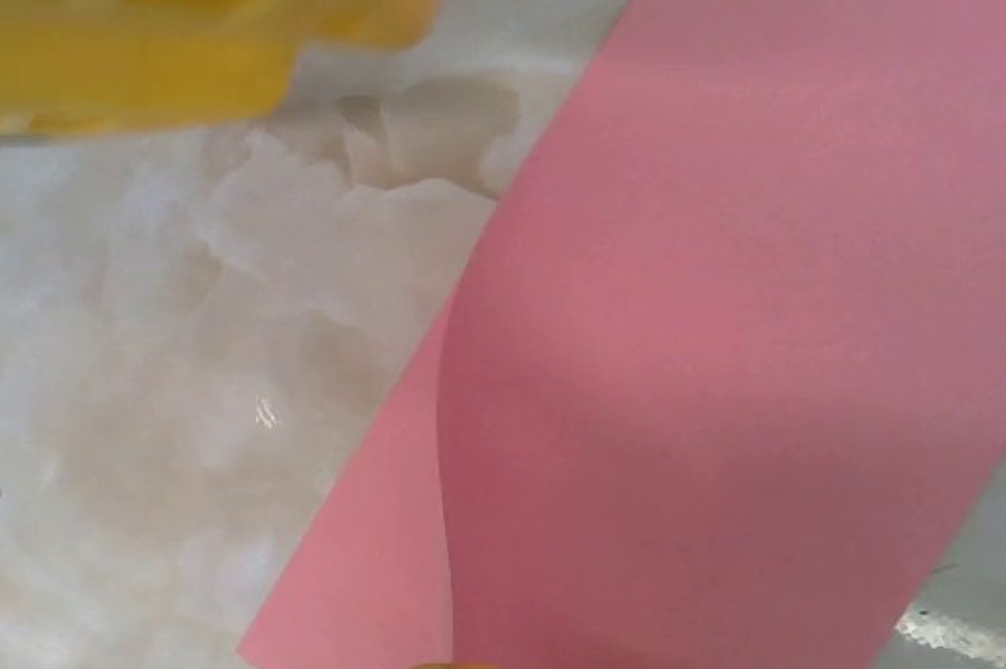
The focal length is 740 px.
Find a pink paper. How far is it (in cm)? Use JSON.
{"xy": [735, 387], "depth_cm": 13.0}
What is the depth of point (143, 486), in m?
0.16
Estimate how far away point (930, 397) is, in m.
0.12
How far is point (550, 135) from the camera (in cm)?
14.5
